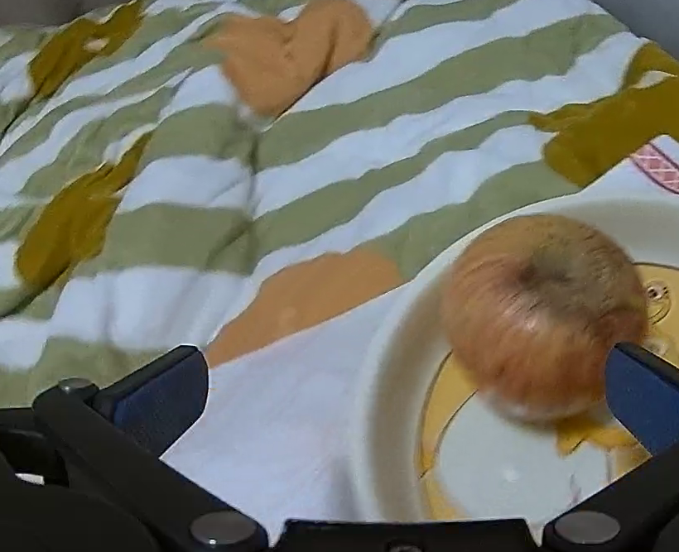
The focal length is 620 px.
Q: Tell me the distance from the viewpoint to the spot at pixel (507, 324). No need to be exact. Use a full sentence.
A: Looking through the camera, the spot at pixel (507, 324) is about 0.19 metres away.
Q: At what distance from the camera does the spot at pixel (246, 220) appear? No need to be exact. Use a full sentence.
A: In this image, the depth of the spot at pixel (246, 220) is roughly 0.60 metres.
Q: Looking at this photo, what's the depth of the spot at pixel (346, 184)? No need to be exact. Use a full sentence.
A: Along the camera's viewing axis, the spot at pixel (346, 184) is 0.61 metres out.
